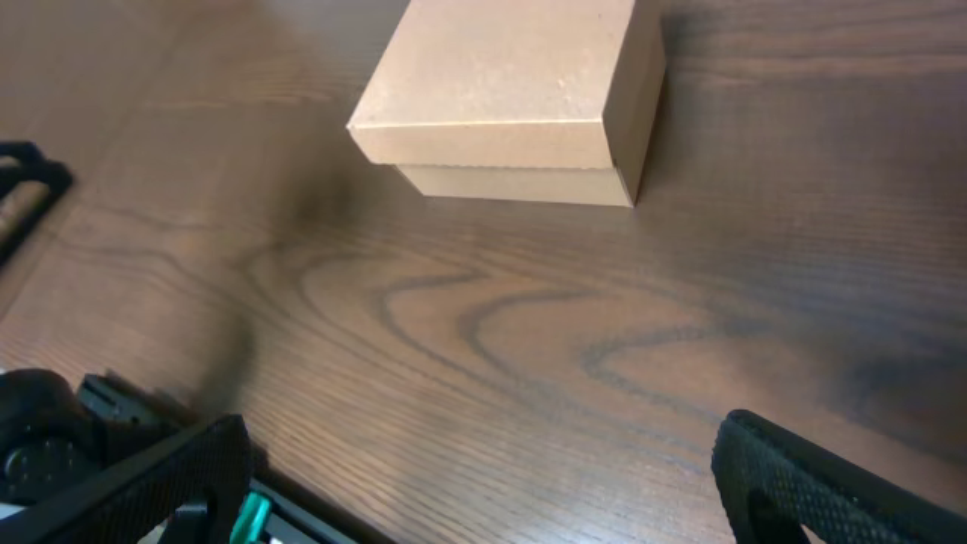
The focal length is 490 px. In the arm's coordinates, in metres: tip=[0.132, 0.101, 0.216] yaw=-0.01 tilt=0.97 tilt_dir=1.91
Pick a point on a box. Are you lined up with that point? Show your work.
Box: at (505, 108)
Where the gripper would land, going straight down: (657, 492)
Error right in the image: about -0.043 m
Error up in the image: about 0.214 m
Image right, in the arm's axes = (cos(yaw), sin(yaw)) = (cos(-0.01), sin(-0.01)) = (1.000, -0.010)
Image up, in the arm's axes = (-sin(yaw), cos(yaw)) = (0.010, 1.000)
Move = error right * image right + error up * image up = -0.043 * (1.000, -0.010) + 0.214 * (0.010, 1.000) = (-0.041, 0.214) m
Goal = tip + move = (0.132, 0.101) + (-0.041, 0.214) = (0.091, 0.315) m
Distance to move = sqrt((-0.041)^2 + 0.214^2) = 0.218 m
Lined up (within 0.02 m)? 0.218 >= 0.02, so no
